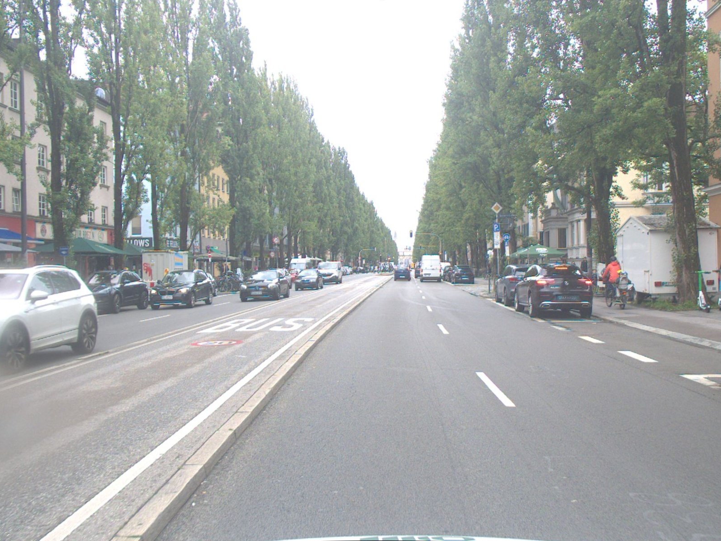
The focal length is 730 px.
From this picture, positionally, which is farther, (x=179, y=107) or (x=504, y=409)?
(x=179, y=107)

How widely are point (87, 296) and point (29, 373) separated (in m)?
2.91

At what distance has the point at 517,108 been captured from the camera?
32.9m

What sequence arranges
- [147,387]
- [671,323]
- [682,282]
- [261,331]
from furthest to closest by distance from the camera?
[682,282] > [671,323] > [261,331] > [147,387]

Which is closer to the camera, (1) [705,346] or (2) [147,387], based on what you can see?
(2) [147,387]

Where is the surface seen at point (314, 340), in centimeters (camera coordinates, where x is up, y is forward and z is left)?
(-131, 1427, 90)

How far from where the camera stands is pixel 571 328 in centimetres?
1787

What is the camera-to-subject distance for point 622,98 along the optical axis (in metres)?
22.1

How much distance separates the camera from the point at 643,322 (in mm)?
18724

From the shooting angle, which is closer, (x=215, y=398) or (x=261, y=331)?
(x=215, y=398)

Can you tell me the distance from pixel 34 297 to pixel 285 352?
4.30 meters

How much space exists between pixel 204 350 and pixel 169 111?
139 ft

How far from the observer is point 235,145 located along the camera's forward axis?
70.1 meters

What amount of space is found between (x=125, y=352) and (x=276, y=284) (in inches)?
879

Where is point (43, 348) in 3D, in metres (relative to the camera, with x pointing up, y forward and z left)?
(-1.23, 12.27, 5.27)

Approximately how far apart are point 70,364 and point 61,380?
6.98 feet

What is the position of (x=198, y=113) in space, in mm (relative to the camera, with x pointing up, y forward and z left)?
(11648, 57034, 12636)

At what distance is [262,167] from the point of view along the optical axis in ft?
256

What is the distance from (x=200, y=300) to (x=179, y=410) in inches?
975

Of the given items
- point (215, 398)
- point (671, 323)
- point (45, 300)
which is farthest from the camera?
point (671, 323)

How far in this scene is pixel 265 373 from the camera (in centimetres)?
986

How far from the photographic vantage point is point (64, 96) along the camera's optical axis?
36.8 m

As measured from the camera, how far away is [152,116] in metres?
43.9
